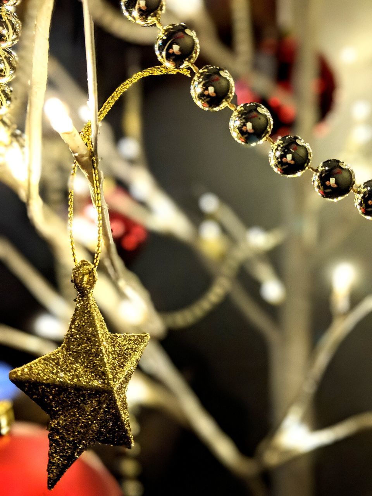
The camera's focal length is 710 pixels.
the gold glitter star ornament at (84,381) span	0.06 metres.
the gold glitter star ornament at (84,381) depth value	0.19 metres.
